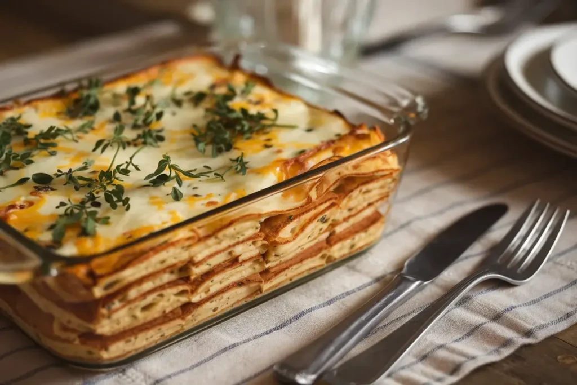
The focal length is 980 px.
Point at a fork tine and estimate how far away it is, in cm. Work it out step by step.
Position in the image: (547, 244)
Endpoints: (524, 280), (566, 210)
Span in the image = √((566 - 524)² + (280 - 210)²) = 82 px
Physical span ≈ 4.3 cm
Depth = focal length × physical span / span in the image = 980 × 4.3 / 82 = 51.4 cm
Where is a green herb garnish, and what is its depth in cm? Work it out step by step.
Position in the image: (231, 122)
Endpoints: (194, 137), (275, 110)
Span in the image = √((275 - 194)² + (137 - 110)²) = 85 px
Physical span ≈ 4.7 cm
Depth = focal length × physical span / span in the image = 980 × 4.7 / 85 = 54.2 cm
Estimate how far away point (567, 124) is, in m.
0.551
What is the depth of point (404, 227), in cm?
55.2
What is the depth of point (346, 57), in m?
0.698
